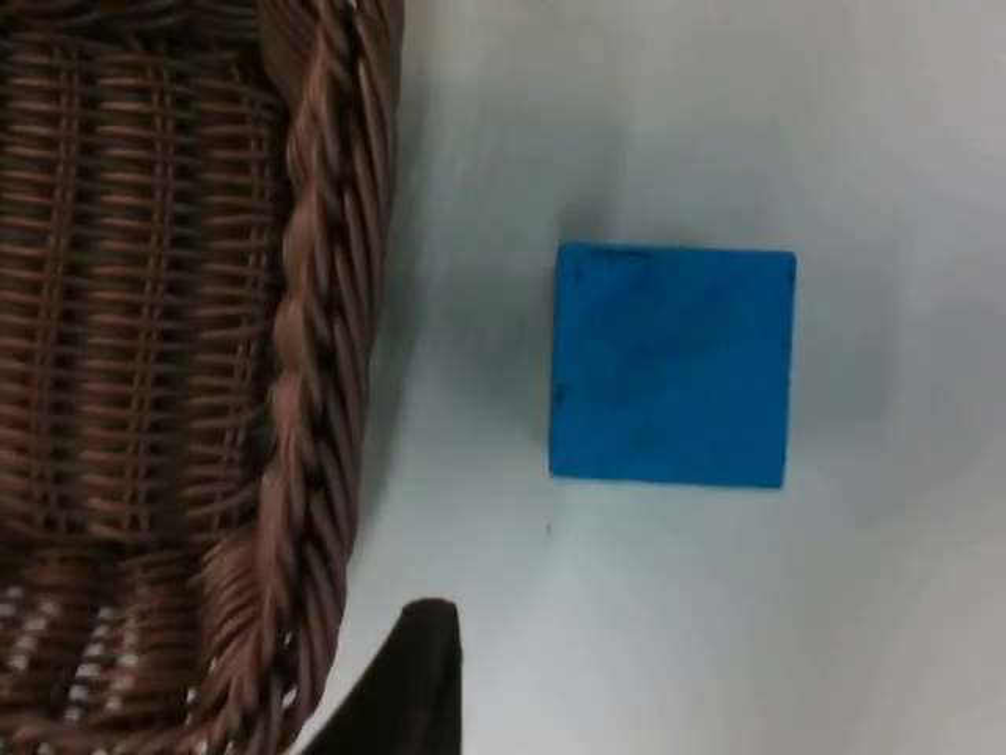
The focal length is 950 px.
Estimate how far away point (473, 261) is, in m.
0.249
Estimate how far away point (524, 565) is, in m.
0.250
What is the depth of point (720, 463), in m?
0.199
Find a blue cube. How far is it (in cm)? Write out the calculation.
Position in the image: (671, 354)
Opposite edges: (554, 360), (790, 370)
Size in pixels = √((790 - 554)² + (370 - 360)²) = 236 px
Real size ≈ 4.9 cm
Distance from the camera = focal length · real size / size in pixels = 950 · 4.9 / 236 = 19.7 cm
